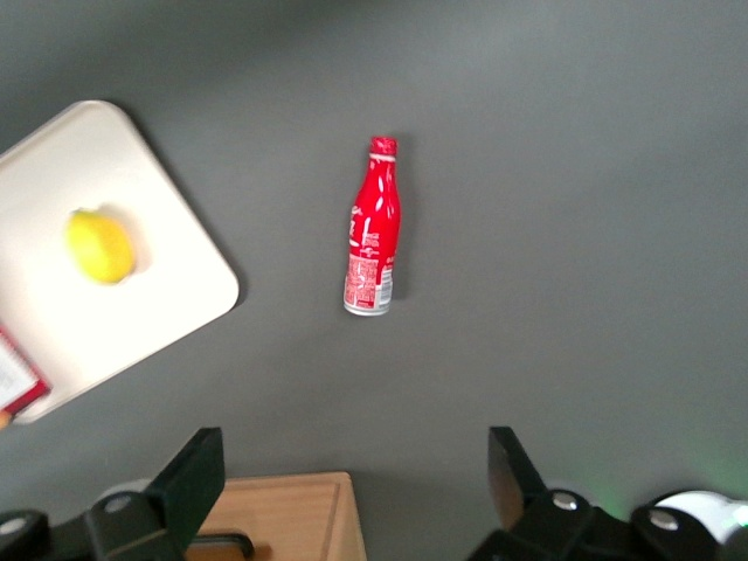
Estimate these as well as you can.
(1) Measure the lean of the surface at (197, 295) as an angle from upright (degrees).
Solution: 90 deg
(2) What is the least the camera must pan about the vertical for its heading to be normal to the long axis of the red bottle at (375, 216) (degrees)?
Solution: 84 deg
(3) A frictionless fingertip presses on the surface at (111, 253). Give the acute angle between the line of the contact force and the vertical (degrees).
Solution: 56 deg
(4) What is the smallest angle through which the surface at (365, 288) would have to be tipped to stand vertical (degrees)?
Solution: 83 deg
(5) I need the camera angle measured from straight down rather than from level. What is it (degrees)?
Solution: 18 deg
